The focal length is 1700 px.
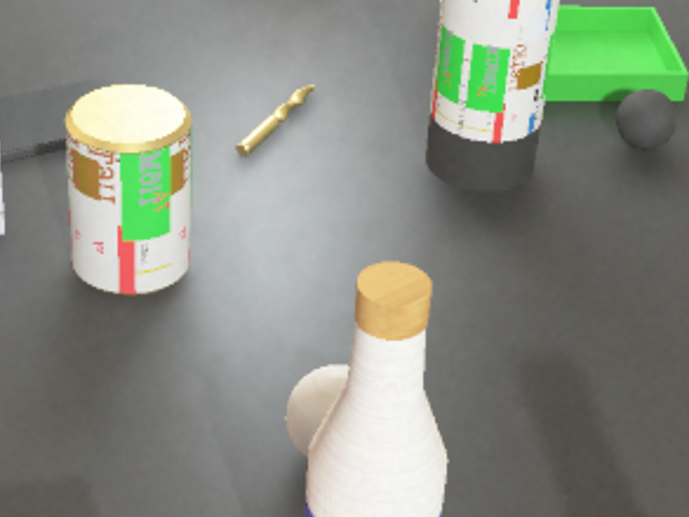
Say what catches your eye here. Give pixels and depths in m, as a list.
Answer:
- ball [647,118]: 1.187 m
- bottle [372,511]: 0.711 m

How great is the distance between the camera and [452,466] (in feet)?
3.06

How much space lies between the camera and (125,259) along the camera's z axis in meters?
1.02

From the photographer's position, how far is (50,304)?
1031mm

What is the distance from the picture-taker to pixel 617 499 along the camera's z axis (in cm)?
92.1

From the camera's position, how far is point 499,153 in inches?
44.98
